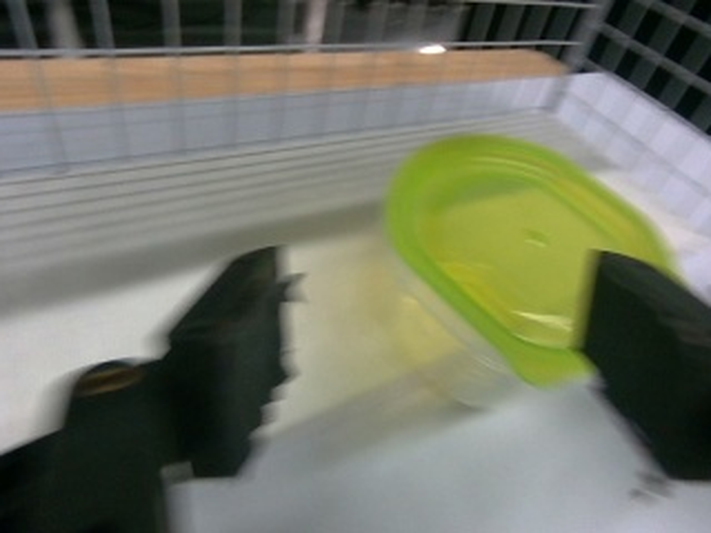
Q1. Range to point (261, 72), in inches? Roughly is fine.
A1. From where the picture was taken, point (261, 72) is about 15 in away.

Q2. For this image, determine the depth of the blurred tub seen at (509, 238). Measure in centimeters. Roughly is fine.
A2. In this image, the depth of the blurred tub seen at (509, 238) is roughly 17 cm.

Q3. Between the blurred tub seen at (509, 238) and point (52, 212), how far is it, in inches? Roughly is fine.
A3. As the crow flies, point (52, 212) to the blurred tub seen at (509, 238) is 7 in.

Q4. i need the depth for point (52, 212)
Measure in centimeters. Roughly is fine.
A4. In camera coordinates, point (52, 212) has a depth of 21 cm.

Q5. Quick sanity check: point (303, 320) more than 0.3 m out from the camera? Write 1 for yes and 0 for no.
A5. 0

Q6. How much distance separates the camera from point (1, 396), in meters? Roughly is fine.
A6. The distance from the camera to point (1, 396) is 0.16 m.

